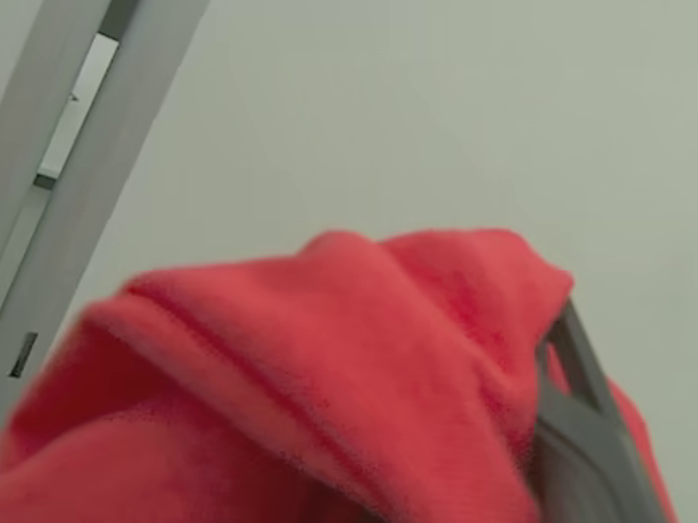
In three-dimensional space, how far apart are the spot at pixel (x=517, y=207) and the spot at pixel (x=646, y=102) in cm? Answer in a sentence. A straight line from the spot at pixel (x=517, y=207) to the spot at pixel (x=646, y=102) would be 16.2 centimeters long.
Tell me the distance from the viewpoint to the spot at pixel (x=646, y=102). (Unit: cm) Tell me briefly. The depth of the spot at pixel (x=646, y=102) is 68.6 centimeters.
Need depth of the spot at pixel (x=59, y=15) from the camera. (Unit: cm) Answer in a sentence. The spot at pixel (x=59, y=15) has a depth from the camera of 48.9 centimeters.
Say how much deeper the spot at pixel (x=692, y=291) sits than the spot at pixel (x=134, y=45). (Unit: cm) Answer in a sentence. The distance from the camera to the spot at pixel (x=692, y=291) exceeds that to the spot at pixel (x=134, y=45) by 31.5 centimeters.
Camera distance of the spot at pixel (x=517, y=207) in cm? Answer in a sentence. The spot at pixel (x=517, y=207) is at a depth of 67.5 centimeters.
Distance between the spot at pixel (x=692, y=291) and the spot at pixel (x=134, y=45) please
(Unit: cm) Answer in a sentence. distance from the spot at pixel (x=692, y=291) to the spot at pixel (x=134, y=45) is roughly 62.9 centimeters
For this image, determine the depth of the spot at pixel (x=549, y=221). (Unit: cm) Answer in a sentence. The spot at pixel (x=549, y=221) is at a depth of 69.6 centimeters.
